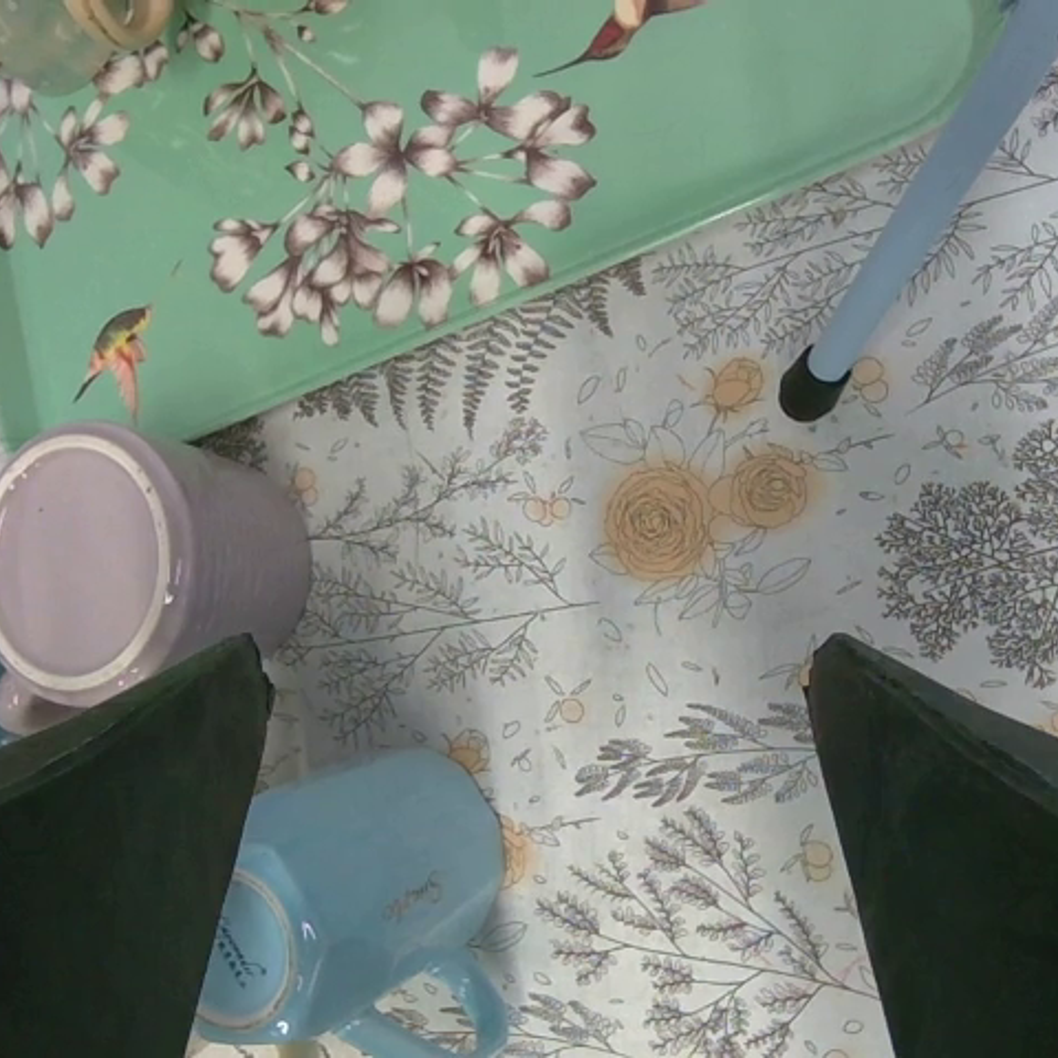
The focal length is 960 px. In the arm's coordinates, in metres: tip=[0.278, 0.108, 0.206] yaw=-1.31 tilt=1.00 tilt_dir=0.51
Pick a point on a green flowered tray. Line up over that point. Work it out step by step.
Green flowered tray: at (320, 177)
Going straight down, the gripper lands at: (745, 630)
Gap right in the image ≈ -0.172 m
Gap up in the image ≈ 0.191 m
Image right, in the arm's axes = (cos(yaw), sin(yaw)) = (cos(-1.31), sin(-1.31)) = (0.258, -0.966)
Image up, in the arm's axes = (-sin(yaw), cos(yaw)) = (0.966, 0.258)
Move = gap right · image right + gap up · image up = -0.172 · (0.258, -0.966) + 0.191 · (0.966, 0.258) = (0.140, 0.215) m
Target = tip + move = (0.278, 0.108) + (0.140, 0.215) = (0.418, 0.323) m
Length of the move = √(0.140² + 0.215²) = 0.257 m
Lined up before the move (within 0.02 m)? 0.257 ≥ 0.02, so no
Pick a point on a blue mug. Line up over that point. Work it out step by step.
Blue mug: at (371, 849)
Going straight down, the gripper lands at: (745, 630)
Gap right in the image ≈ -0.110 m
Gap up in the image ≈ -0.069 m
Image right, in the arm's axes = (cos(yaw), sin(yaw)) = (cos(-1.31), sin(-1.31)) = (0.258, -0.966)
Image up, in the arm's axes = (-sin(yaw), cos(yaw)) = (0.966, 0.258)
Move = gap right · image right + gap up · image up = -0.110 · (0.258, -0.966) + (-0.069) · (0.966, 0.258) = (-0.095, 0.088) m
Target = tip + move = (0.278, 0.108) + (-0.095, 0.088) = (0.183, 0.196) m
Length of the move = √((-0.095)² + 0.088²) = 0.129 m
Lined up before the move (within 0.02 m)? 0.129 ≥ 0.02, so no
